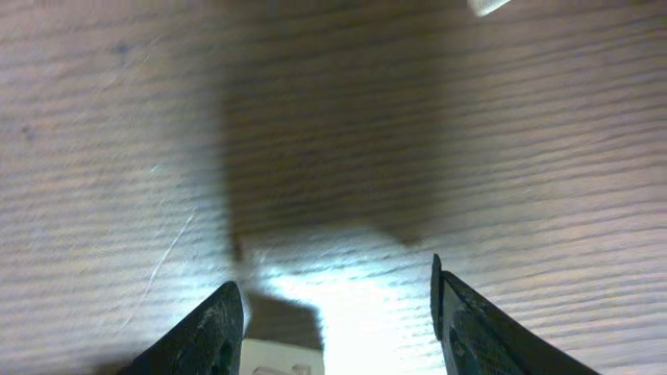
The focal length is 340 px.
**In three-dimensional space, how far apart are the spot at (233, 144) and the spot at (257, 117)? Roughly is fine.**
11 millimetres.

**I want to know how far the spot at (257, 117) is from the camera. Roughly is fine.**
102 millimetres.

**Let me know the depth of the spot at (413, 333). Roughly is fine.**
119 millimetres.

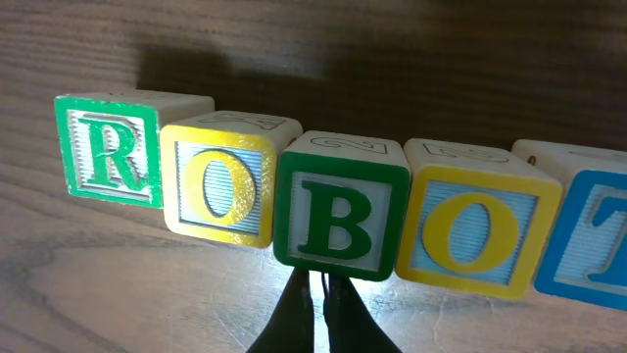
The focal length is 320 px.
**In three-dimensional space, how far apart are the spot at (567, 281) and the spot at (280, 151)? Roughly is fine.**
70 millimetres.

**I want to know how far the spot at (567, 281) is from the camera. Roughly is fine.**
69 millimetres.

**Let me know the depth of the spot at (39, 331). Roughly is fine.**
160 millimetres.

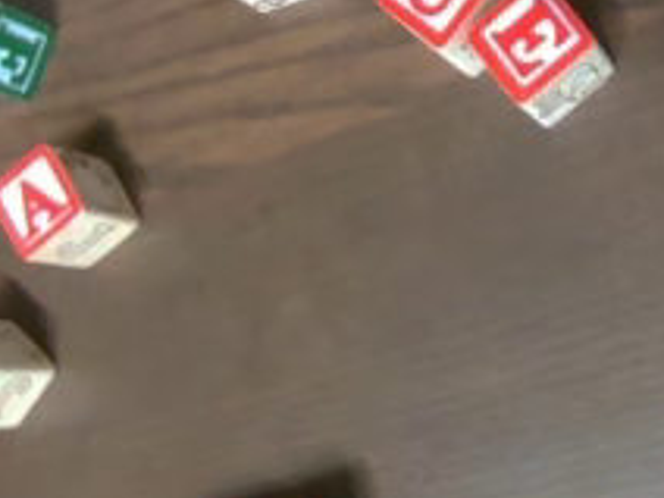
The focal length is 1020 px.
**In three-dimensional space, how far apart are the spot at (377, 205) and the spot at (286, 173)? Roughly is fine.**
37 millimetres.

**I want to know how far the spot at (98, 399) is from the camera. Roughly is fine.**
397 millimetres.

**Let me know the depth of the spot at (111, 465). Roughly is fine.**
390 millimetres.

